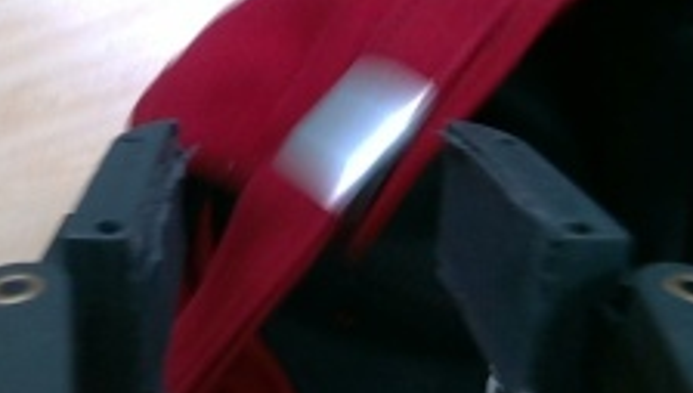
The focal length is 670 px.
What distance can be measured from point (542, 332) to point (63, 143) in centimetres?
30.9

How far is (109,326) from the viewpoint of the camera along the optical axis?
0.239 feet

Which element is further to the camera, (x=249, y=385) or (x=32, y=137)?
(x=32, y=137)

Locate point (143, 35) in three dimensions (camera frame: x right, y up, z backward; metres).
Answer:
(-0.128, 0.101, -0.405)

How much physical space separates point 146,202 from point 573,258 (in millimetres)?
48

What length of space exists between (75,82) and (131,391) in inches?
13.05

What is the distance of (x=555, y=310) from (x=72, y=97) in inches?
13.30

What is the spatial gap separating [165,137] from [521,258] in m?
0.050

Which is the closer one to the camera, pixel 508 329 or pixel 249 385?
pixel 508 329

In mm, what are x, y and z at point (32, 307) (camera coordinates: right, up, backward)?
(-30, -11, -62)

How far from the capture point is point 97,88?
366mm

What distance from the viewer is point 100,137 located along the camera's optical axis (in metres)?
0.340

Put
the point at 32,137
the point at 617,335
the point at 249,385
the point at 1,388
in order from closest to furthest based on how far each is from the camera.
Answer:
the point at 1,388, the point at 617,335, the point at 249,385, the point at 32,137

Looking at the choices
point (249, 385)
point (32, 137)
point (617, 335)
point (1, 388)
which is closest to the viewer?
point (1, 388)

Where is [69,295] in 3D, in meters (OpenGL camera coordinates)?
(-0.028, -0.010, -0.065)

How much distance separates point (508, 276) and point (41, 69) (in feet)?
1.174

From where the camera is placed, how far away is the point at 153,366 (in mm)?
80

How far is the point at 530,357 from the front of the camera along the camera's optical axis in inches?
3.14

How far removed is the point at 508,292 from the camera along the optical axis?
0.084 metres

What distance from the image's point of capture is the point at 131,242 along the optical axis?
0.230 ft

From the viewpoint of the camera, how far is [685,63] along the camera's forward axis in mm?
172

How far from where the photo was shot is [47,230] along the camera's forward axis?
0.971 feet

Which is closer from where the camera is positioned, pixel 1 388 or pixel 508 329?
pixel 1 388
